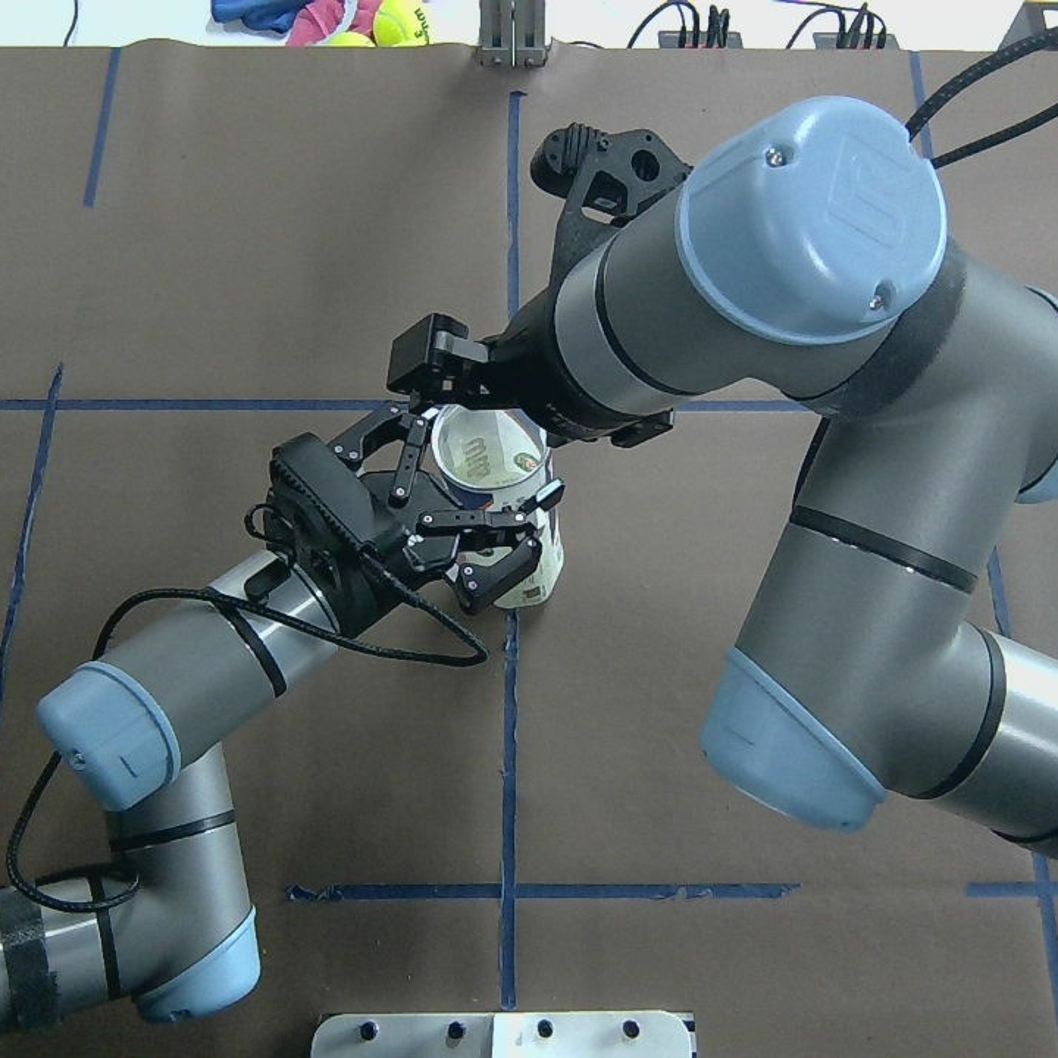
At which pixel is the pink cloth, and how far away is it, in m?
(316, 22), 1.163 m
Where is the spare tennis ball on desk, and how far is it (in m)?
(397, 22), 1.114 m
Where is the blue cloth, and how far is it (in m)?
(279, 16), 1.172 m
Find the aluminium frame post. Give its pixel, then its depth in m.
(512, 33), 0.992 m
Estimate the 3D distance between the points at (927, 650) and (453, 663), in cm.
48.4
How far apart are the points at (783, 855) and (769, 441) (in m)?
0.344
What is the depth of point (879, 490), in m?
0.376
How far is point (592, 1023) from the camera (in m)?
0.712
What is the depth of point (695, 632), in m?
0.825
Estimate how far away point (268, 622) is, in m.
0.559
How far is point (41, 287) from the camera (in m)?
0.933
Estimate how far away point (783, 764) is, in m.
0.381
